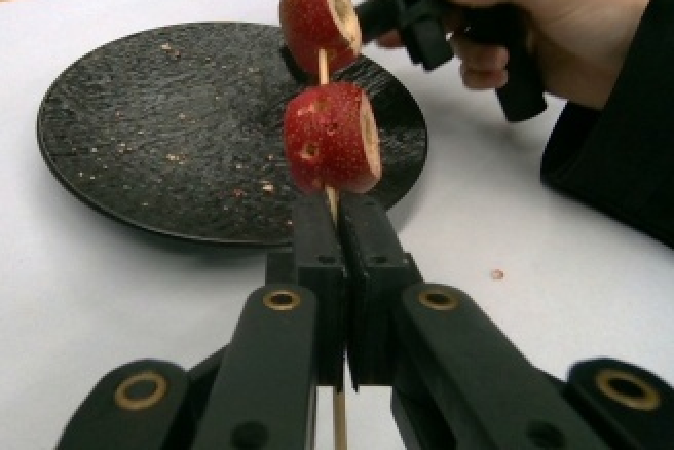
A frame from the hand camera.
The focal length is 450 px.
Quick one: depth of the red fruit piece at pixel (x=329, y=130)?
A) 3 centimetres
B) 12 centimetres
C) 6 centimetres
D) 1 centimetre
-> B)
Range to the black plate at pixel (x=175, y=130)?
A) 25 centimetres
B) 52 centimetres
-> A)
